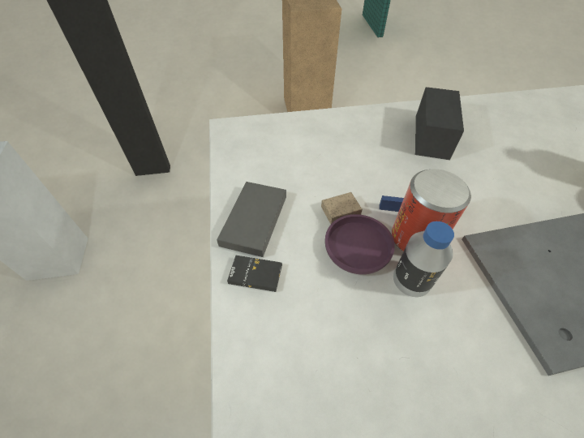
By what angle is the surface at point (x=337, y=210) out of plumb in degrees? 90 deg
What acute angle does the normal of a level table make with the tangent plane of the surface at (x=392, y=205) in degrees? 1 deg
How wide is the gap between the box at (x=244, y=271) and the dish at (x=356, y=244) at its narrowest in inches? 2.6 in
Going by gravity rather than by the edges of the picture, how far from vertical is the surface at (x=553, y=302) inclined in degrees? 90 deg
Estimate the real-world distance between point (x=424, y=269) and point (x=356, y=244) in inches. 4.7 in
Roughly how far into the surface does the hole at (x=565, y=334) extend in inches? 0.2 in
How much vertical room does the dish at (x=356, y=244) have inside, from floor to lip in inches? 0.5 in
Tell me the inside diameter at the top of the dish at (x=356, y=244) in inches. 3.6 in
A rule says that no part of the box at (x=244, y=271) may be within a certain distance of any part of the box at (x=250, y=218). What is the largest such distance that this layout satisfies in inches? 0.3 in
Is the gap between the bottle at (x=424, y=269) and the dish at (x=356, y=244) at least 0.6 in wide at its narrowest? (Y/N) N
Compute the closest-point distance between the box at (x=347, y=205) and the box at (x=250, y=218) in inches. 2.3 in
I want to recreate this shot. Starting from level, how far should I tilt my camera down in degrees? 52 deg
